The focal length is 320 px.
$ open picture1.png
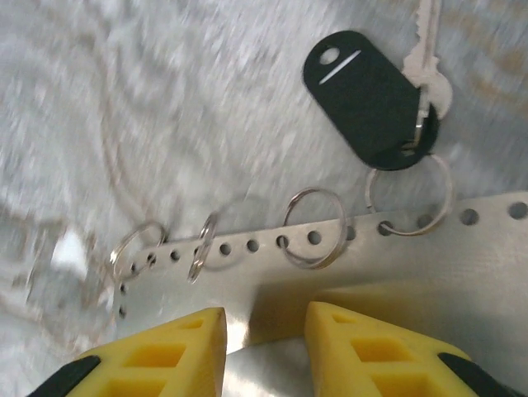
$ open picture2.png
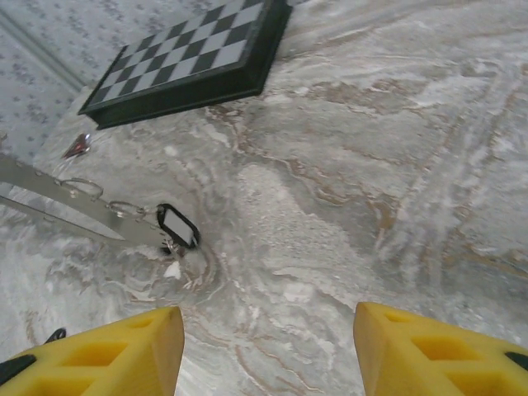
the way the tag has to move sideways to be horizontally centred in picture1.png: left.
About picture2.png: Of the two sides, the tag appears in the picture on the left.
